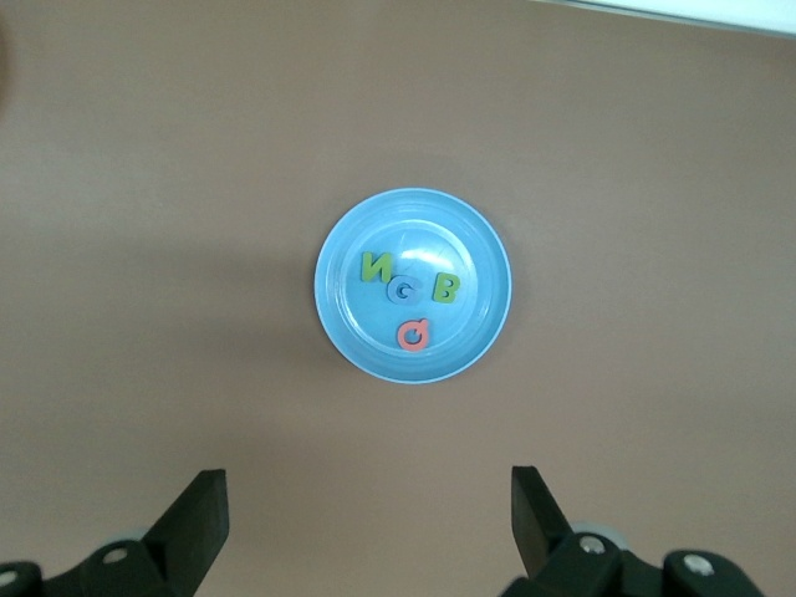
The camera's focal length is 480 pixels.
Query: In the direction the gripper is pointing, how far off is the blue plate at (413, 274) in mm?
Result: 346 mm
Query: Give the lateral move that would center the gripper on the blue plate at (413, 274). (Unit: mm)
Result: Right by 27 mm
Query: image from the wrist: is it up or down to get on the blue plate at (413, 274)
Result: Up
